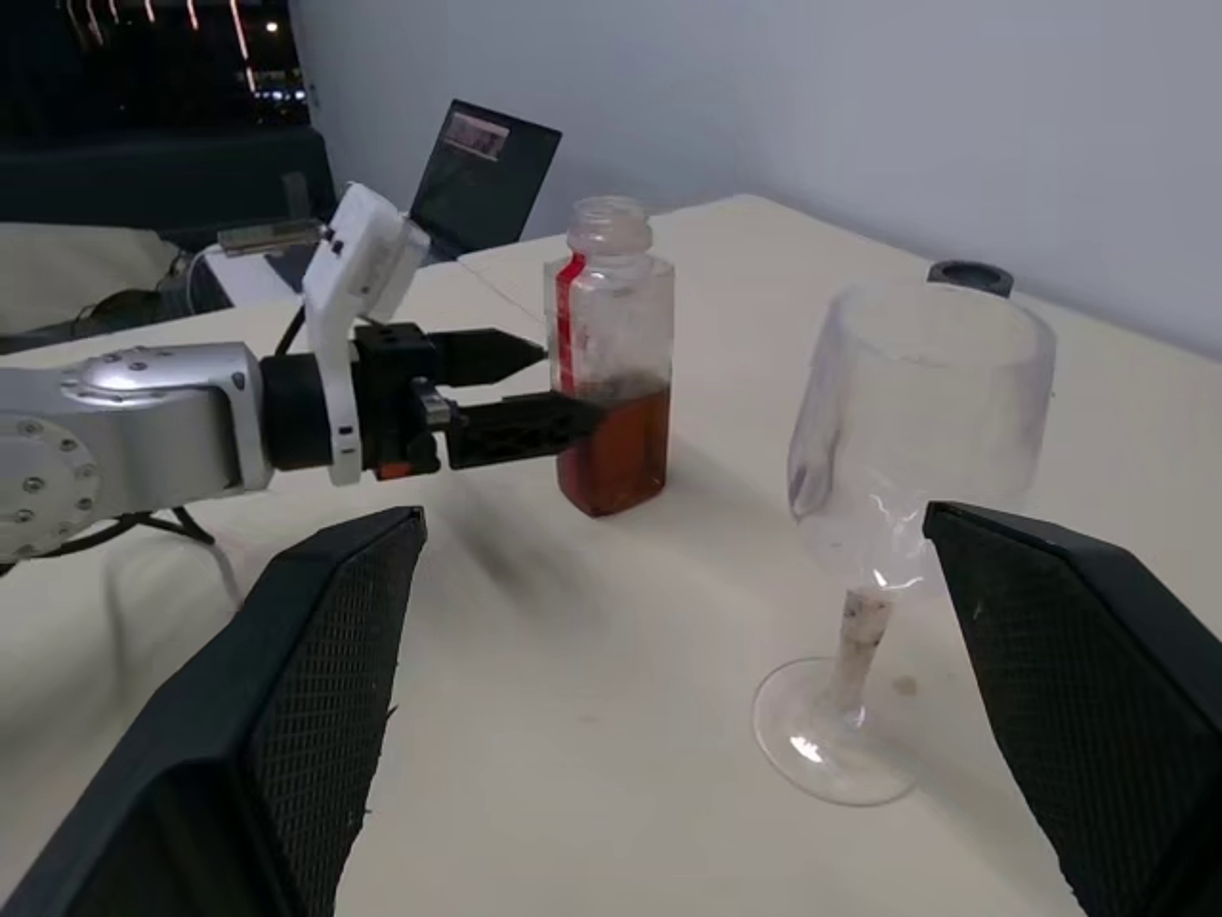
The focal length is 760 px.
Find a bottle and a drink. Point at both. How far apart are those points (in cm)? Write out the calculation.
Bottle: pixel (613, 291), depth ≈ 32.7 cm
Drink: pixel (613, 472), depth ≈ 38.6 cm
Difference in the image plane ≈ 7.9 cm
Depth difference = 38.6 - 32.7 = 5.9 cm
Straight-line distance = sqrt(difference in the image plane^2 + depth difference^2) = sqrt(7.9^2 + 5.9^2) = 9.9 cm
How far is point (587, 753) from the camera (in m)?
0.28
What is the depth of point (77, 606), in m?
0.34
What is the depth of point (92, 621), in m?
0.34
